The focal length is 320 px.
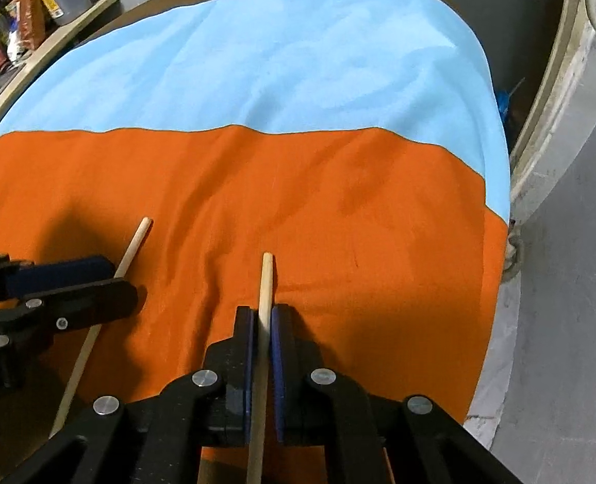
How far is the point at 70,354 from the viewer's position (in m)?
0.120

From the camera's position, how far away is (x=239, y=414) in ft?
0.216

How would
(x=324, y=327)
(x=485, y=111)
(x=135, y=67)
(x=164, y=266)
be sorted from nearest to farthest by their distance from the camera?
1. (x=324, y=327)
2. (x=164, y=266)
3. (x=485, y=111)
4. (x=135, y=67)

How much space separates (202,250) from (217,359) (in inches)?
2.46

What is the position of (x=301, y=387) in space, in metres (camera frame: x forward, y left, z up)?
(0.077, -0.002, -0.038)

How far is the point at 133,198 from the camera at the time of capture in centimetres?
15.3

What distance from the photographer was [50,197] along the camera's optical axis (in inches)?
6.60

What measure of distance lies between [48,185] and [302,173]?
0.598 ft

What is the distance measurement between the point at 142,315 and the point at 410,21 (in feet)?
0.761

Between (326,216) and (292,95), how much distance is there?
0.076 metres

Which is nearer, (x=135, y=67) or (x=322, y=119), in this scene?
(x=322, y=119)

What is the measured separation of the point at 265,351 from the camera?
106 mm

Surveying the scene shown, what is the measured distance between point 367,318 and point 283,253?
43 mm

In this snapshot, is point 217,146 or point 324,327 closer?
point 324,327

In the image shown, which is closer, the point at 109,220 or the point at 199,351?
the point at 199,351

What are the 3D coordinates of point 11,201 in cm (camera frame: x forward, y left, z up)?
(17.7, 22.9, 3.2)

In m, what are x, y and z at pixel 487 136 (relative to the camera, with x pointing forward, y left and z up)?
(0.159, -0.116, 0.061)

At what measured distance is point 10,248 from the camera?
0.158 m

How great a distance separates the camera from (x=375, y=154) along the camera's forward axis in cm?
13.8

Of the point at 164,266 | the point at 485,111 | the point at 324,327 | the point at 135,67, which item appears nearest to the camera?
the point at 324,327

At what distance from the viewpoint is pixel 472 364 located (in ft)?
0.384

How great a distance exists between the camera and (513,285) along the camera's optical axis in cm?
78.9

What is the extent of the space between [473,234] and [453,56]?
11.0cm
